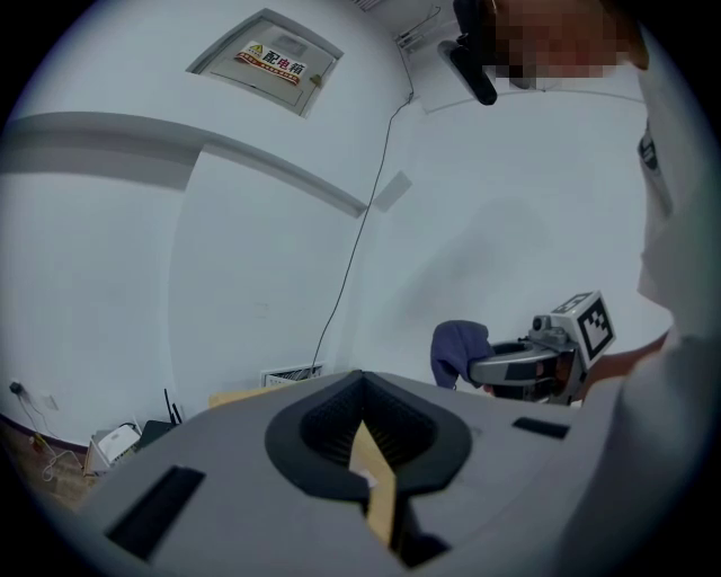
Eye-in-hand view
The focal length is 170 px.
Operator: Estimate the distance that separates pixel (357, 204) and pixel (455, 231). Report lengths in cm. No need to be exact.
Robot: About 43 cm apart.
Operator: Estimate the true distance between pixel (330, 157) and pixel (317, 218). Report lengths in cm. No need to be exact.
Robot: About 24 cm apart.
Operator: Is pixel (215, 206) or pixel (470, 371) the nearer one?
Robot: Pixel (470, 371) is in front.
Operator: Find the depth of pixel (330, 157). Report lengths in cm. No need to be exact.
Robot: About 55 cm from the camera.
